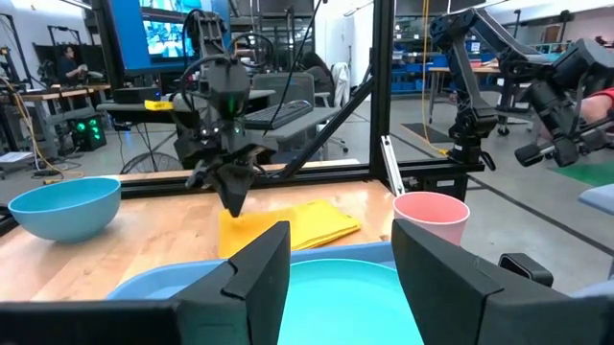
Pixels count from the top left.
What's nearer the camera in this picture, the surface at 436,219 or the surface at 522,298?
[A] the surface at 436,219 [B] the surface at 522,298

B

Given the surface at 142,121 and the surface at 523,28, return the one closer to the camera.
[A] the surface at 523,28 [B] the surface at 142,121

B

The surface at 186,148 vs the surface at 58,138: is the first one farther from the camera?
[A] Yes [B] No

B

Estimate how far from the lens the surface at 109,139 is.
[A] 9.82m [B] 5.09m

B

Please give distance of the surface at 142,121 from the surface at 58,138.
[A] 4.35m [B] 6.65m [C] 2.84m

A

